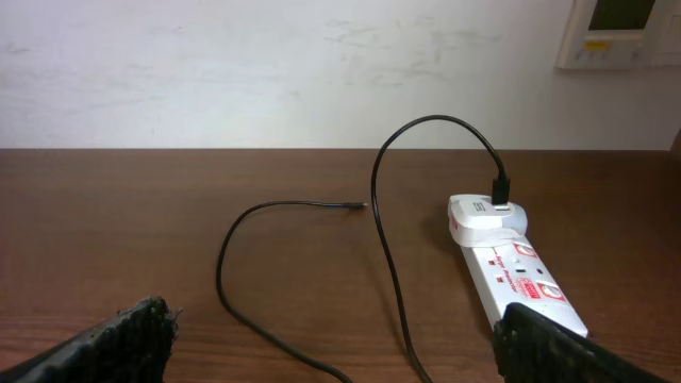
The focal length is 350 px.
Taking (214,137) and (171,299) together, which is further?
(214,137)

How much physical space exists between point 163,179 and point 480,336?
487 mm

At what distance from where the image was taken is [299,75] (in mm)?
570

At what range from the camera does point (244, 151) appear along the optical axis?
62.9cm

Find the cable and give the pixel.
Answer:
(391, 265)

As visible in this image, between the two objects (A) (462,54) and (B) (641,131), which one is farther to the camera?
(B) (641,131)

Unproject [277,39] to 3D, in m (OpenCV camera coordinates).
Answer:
(-0.095, -0.238, 0.544)

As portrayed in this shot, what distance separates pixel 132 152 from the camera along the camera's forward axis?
0.629 m

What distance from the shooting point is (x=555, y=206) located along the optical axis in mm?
455

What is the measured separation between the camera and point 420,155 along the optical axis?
0.600m

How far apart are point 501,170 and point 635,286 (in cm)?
17.3

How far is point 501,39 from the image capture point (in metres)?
0.532

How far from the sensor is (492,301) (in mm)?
294

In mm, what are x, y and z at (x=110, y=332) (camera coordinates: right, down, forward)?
(-47, 30, 71)

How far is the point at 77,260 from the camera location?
373mm

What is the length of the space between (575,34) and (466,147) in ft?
0.746

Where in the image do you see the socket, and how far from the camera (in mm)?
[522,278], 309 mm

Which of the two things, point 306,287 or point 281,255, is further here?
point 281,255

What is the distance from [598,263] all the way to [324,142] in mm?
434
